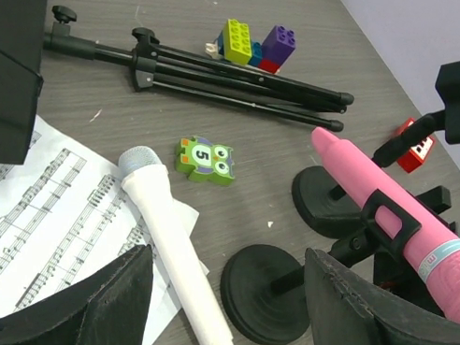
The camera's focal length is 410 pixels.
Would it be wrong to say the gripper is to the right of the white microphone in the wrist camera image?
No
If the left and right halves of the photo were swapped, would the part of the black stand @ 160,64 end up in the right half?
Yes
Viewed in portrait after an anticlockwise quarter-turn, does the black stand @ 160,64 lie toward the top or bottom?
Bottom
